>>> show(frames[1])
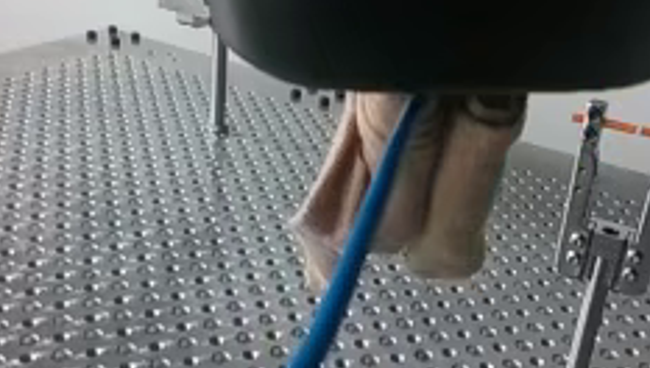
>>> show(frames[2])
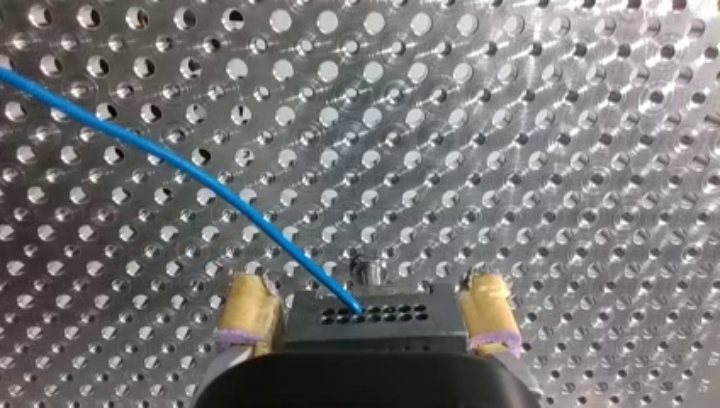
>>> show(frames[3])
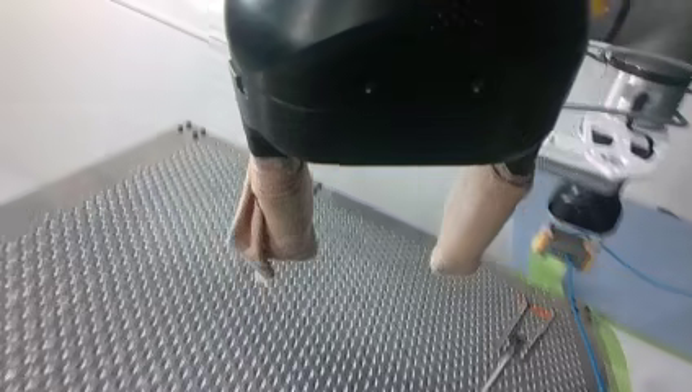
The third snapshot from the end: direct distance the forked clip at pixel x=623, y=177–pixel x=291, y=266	30.1cm
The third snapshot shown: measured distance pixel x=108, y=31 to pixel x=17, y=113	48.3cm
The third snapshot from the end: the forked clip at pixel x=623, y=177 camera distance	64.7cm
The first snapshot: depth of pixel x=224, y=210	54.9cm
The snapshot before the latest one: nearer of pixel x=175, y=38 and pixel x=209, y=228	pixel x=175, y=38
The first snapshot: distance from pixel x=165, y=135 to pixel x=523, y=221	27.6cm
